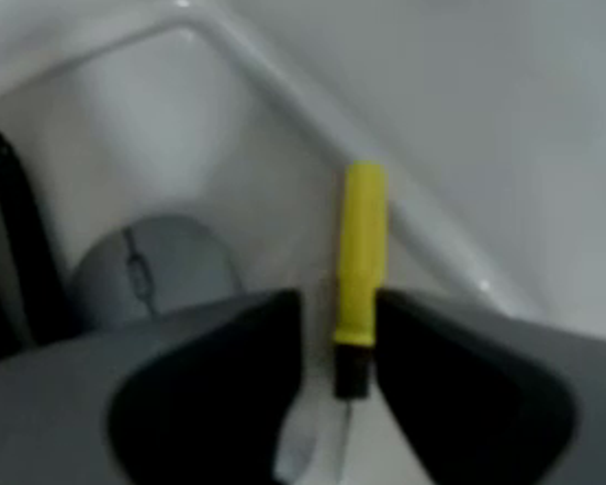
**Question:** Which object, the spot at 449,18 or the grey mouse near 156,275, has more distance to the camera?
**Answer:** grey mouse near 156,275

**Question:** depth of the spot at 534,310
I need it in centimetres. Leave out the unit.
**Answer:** 15.4

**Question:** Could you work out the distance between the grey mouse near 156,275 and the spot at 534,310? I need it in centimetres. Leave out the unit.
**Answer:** 17.5

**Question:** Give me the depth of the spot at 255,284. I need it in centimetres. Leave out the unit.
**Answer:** 15.6

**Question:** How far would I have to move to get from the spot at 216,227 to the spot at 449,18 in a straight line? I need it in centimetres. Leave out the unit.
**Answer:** 13.3

